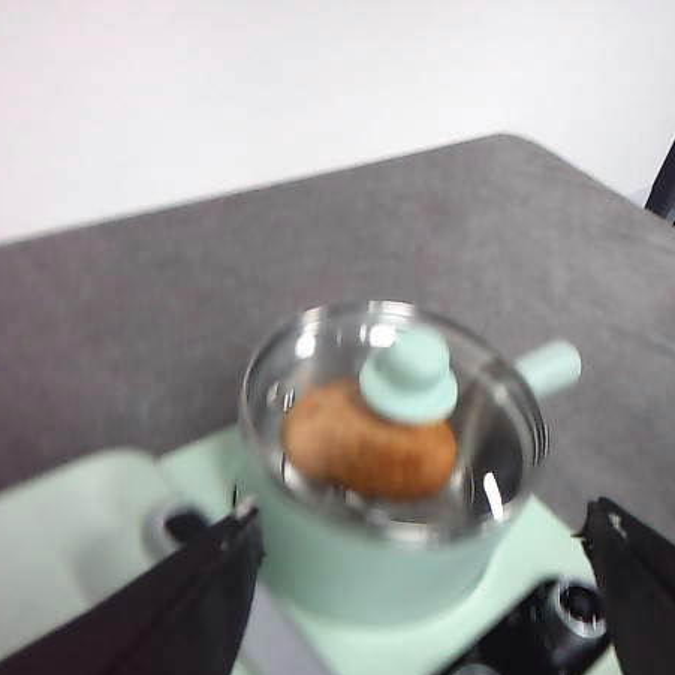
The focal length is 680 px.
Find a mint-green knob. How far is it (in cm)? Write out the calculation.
Location: (409, 385)
Endpoints: (398, 333), (416, 423)
Span in pixels = sqrt((416 - 398)^2 + (423 - 333)^2) = 92 px
True span: about 4.3 cm
Distance from the camera = focal length * true span / span in pixels = 680 * 4.3 / 92 = 31.8 cm
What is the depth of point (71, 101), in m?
0.55
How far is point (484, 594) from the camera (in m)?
0.38
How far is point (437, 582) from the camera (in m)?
0.33
